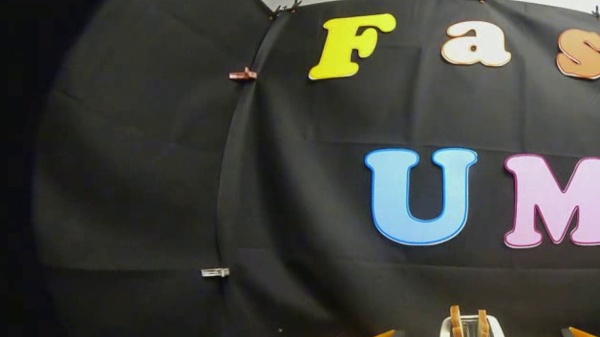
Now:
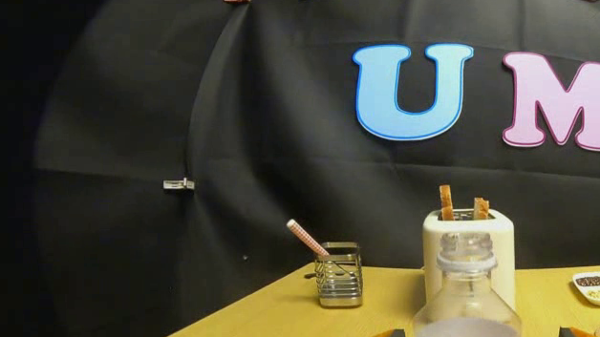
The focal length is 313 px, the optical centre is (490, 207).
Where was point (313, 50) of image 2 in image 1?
[326, 147]
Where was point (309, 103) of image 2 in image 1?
[328, 205]
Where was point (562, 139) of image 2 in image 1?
[558, 239]
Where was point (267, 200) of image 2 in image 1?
[299, 289]
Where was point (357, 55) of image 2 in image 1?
[369, 159]
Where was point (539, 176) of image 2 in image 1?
[537, 271]
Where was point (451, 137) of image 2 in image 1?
[459, 242]
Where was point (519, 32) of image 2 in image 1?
[520, 127]
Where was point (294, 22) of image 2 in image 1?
[304, 111]
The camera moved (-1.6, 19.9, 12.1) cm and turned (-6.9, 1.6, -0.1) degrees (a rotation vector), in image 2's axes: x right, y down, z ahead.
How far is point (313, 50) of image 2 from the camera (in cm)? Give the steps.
Same point in image 1: (326, 147)
Lens distortion: too large to triangulate
Depth: about 65.4 cm
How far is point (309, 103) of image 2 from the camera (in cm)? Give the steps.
Same point in image 1: (328, 205)
Lens distortion: too large to triangulate
Depth: about 65.6 cm
